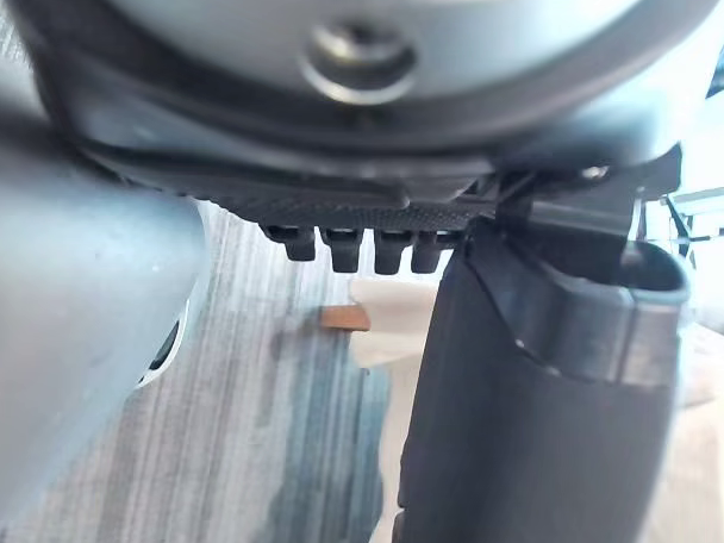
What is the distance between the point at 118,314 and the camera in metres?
0.093

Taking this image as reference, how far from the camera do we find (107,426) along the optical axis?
0.537 m

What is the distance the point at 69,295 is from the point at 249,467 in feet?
2.299

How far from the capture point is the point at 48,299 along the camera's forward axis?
0.071 m

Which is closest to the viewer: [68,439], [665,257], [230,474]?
[665,257]

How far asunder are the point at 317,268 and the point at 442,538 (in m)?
0.714

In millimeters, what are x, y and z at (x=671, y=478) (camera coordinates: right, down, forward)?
(262, 175, 278)

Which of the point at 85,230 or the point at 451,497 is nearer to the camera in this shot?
the point at 451,497

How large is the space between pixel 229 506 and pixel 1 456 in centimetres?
69.9

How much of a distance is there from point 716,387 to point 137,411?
72.7cm

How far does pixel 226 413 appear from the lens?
0.637m

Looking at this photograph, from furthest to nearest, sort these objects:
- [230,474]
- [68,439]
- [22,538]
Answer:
1. [230,474]
2. [22,538]
3. [68,439]

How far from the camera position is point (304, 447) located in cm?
72.1

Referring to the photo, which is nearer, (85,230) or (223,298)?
(85,230)

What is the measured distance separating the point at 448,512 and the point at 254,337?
0.663 m

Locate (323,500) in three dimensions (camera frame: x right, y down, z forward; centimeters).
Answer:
(-8.4, 49.4, 74.2)

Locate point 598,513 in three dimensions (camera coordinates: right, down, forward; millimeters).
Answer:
(30, 31, 42)

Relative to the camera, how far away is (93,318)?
0.084 meters

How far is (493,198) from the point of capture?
0.207ft

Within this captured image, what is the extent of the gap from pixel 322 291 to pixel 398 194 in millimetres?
713

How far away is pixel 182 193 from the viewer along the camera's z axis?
0.071 metres

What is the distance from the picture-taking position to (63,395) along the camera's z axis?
0.085 m

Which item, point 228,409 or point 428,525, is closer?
point 428,525
